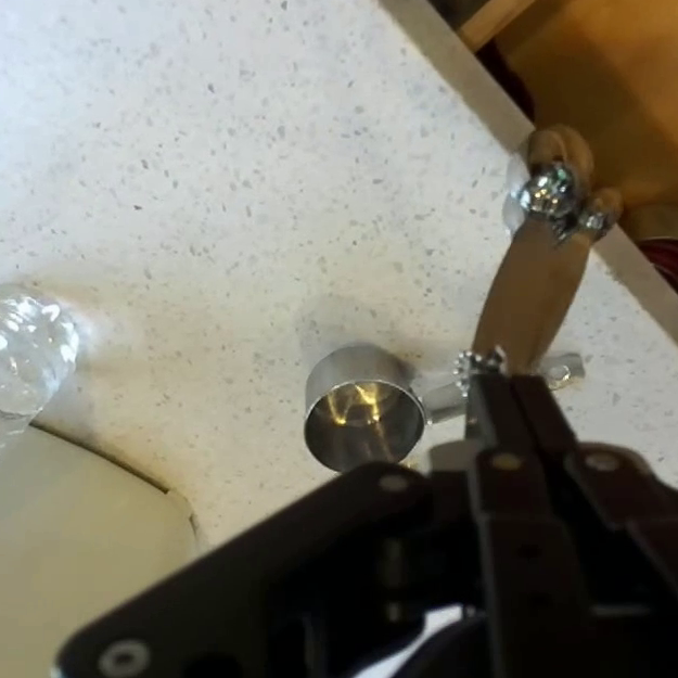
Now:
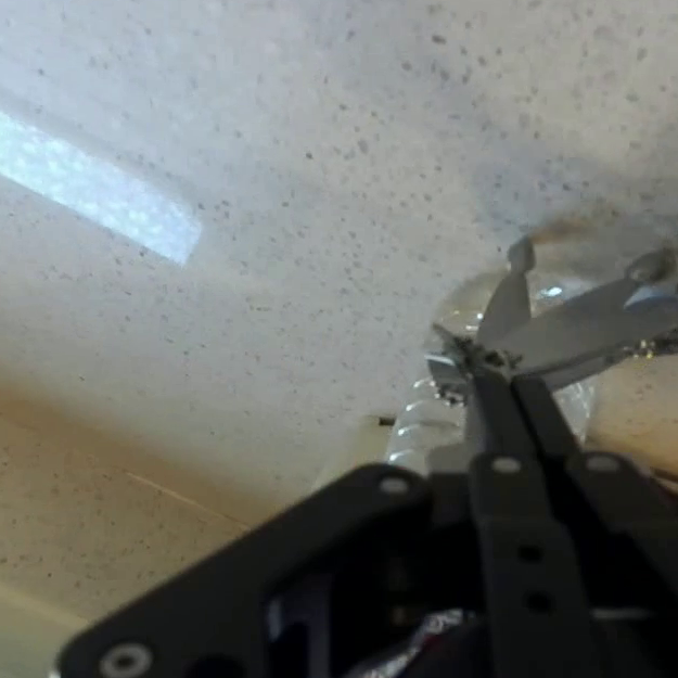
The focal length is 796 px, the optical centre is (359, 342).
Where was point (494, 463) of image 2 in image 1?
on the gripper
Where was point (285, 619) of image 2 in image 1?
on the gripper
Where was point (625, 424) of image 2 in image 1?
[112, 427]
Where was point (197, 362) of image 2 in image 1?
out of view
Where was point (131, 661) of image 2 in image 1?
on the gripper
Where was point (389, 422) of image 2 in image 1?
out of view
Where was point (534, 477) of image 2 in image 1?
on the gripper
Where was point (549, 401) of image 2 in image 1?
on the gripper
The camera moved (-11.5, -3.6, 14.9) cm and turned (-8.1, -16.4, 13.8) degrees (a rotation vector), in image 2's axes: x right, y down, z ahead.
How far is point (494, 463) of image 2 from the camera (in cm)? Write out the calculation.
In image 1: it moves with the camera, so can't triangulate
Depth by eye: about 12.8 cm
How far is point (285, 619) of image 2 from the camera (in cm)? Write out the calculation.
In image 1: it moves with the camera, so can't triangulate
Depth by eye: about 9.7 cm
